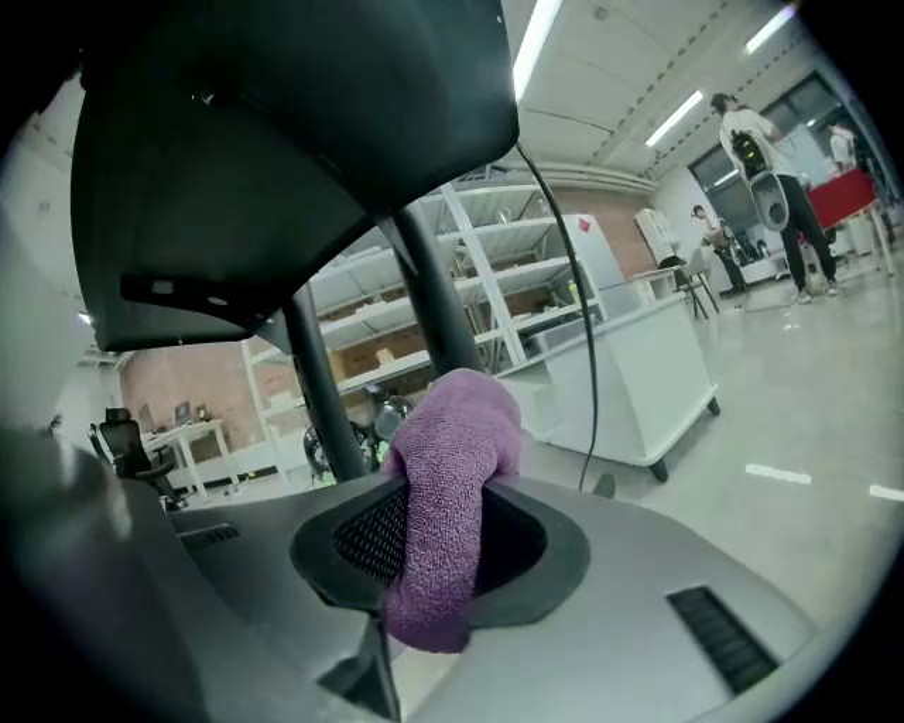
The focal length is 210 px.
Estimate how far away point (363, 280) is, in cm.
173.1
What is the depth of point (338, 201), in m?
0.15
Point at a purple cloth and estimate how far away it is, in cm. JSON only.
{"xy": [459, 438], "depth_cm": 9.0}
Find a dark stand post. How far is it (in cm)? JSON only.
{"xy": [431, 293], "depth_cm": 19.7}
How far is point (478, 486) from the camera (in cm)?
8.1
